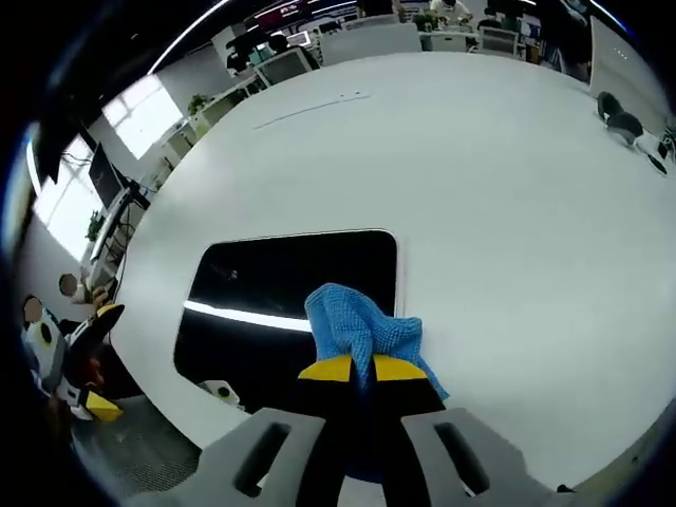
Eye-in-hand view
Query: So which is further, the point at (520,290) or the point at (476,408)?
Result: It would be the point at (520,290).
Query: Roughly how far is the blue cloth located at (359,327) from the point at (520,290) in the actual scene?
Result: Roughly 117 mm.
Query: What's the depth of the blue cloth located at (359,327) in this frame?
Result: Roughly 107 mm from the viewpoint.
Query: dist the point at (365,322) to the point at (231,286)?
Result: It's about 146 mm.
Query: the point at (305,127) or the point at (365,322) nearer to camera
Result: It's the point at (365,322).
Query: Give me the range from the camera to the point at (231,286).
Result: The depth is 192 mm.
